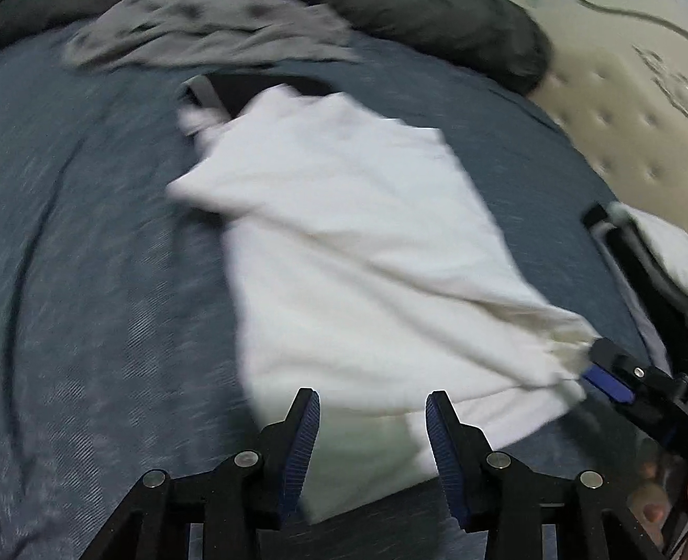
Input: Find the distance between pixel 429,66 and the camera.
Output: 23.7 in
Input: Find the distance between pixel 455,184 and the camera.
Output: 11.7 in
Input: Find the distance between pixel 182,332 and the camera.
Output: 5.7 in
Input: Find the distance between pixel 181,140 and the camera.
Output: 8.7 in
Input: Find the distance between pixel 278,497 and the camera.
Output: 2.4 in
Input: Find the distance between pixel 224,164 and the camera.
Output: 7.3 in
